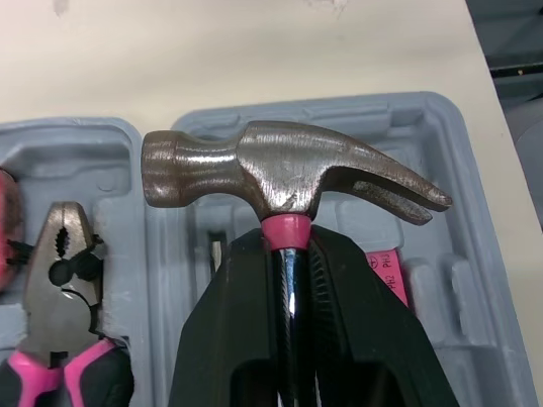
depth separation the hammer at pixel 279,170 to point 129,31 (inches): 4.4
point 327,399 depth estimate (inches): 2.8
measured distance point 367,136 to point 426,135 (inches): 1.0
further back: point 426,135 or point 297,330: point 426,135
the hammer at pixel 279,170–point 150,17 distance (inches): 6.3
